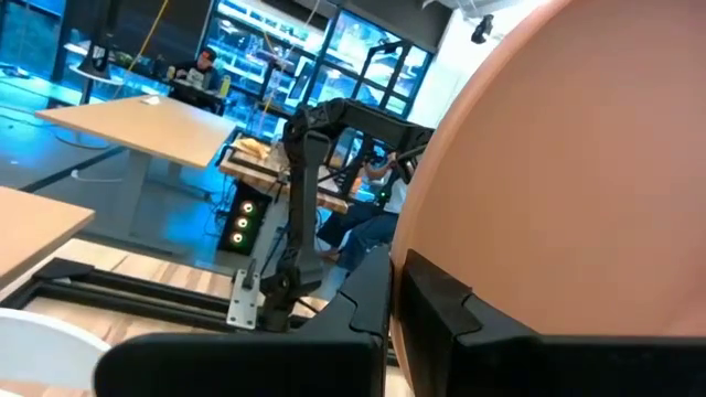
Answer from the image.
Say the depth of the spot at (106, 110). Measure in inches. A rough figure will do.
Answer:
82in.
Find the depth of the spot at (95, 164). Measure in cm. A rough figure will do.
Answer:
301cm.
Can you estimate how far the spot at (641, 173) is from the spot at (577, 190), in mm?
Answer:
27mm.
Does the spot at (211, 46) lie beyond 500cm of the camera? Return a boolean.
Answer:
False
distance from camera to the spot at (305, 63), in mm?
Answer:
4034mm.
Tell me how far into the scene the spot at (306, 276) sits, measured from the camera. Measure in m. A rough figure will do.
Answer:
0.62m.
